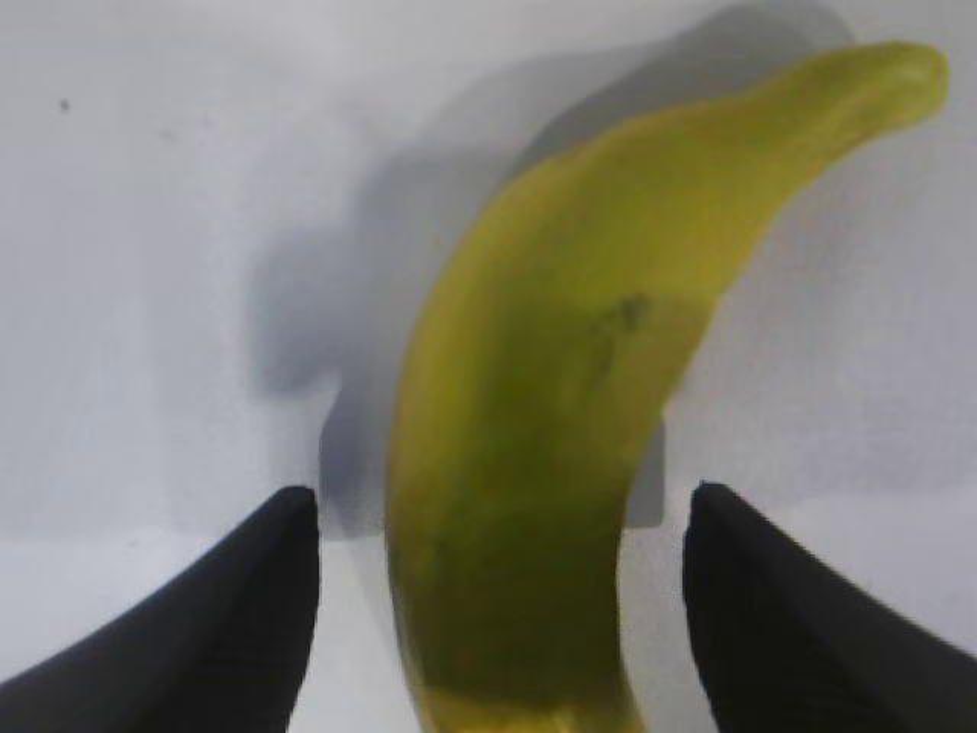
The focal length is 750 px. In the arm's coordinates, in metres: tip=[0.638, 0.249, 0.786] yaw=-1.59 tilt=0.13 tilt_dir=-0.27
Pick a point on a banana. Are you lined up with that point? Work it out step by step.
Banana: at (535, 457)
Going straight down, the gripper lands at: (502, 540)
Error right in the picture: about 0.003 m
Error up in the picture: about 0.025 m
Picture right, in the arm's axes = (cos(yaw), sin(yaw)) = (cos(-1.59), sin(-1.59)) = (-0.019, -1.000)
Picture up, in the arm's axes = (-sin(yaw), cos(yaw)) = (1.000, -0.019)
Move = error right * picture right + error up * picture up = 0.003 * (-0.019, -1.000) + 0.025 * (1.000, -0.019) = (0.025, -0.003) m
Goal = tip + move = (0.638, 0.249) + (0.025, -0.003) = (0.663, 0.246) m
Distance to move = sqrt(0.025^2 + (-0.003)^2) = 0.025 m
Lined up (within 0.02 m)? 0.025 >= 0.02, so no
